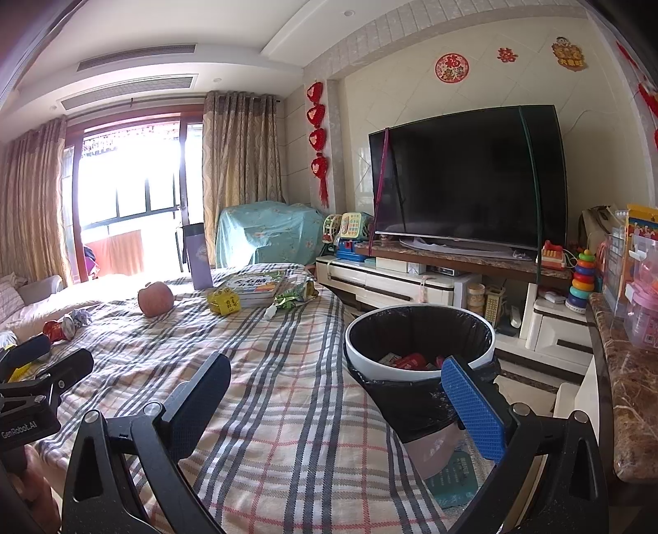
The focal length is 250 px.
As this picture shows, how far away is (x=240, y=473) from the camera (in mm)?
151

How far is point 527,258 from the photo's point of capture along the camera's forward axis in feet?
3.077

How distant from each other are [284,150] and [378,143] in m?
1.710

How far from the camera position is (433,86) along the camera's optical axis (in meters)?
1.208

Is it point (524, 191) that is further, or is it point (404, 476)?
point (524, 191)

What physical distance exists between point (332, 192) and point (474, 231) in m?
1.311

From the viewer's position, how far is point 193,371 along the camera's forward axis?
28.8cm

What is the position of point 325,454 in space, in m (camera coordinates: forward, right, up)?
(0.170, -0.007, -0.139)

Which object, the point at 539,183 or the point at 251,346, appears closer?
the point at 251,346

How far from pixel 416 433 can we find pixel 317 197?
227.3 centimetres

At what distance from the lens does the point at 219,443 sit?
0.180m

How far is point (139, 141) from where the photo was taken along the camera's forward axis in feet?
7.058

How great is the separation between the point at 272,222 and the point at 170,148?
2071mm

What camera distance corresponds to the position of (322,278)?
1.983 m

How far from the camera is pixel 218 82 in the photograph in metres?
1.843

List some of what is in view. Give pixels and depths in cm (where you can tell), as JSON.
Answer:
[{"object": "green wrapper", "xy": [294, 295], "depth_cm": 51.7}, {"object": "yellow wrapper", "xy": [223, 302], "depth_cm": 47.5}, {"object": "black liner", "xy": [419, 341], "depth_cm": 41.5}, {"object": "marble counter", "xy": [629, 386]}]

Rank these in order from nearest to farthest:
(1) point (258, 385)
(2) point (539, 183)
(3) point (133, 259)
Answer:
(1) point (258, 385) < (2) point (539, 183) < (3) point (133, 259)

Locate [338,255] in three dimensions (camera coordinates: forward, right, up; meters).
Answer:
(1.902, 0.035, 0.203)
